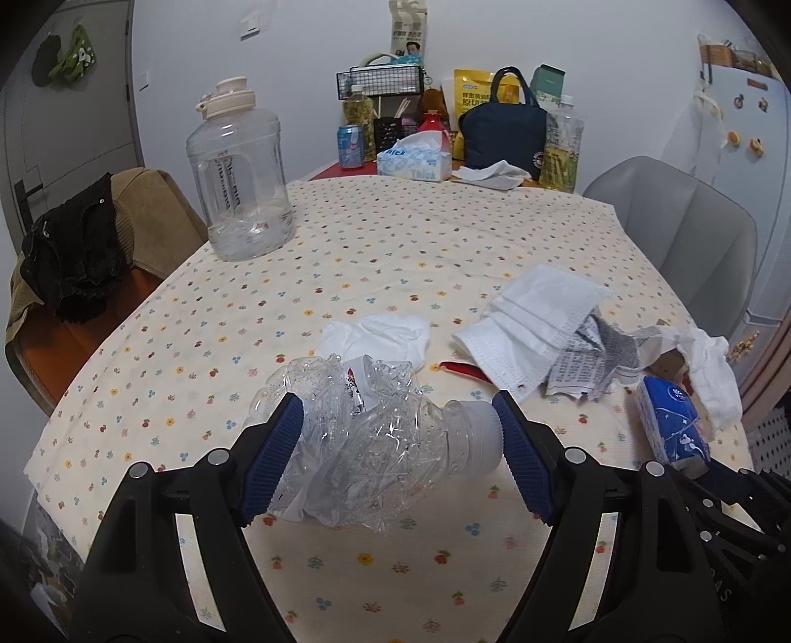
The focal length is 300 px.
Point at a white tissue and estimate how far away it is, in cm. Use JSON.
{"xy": [385, 336], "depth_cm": 20.7}
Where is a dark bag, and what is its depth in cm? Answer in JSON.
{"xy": [498, 130], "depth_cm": 58.0}
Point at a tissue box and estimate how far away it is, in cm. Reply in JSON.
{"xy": [421, 163], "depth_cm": 53.7}
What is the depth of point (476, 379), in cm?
19.7
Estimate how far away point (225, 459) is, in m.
0.07
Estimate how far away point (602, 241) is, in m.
0.38
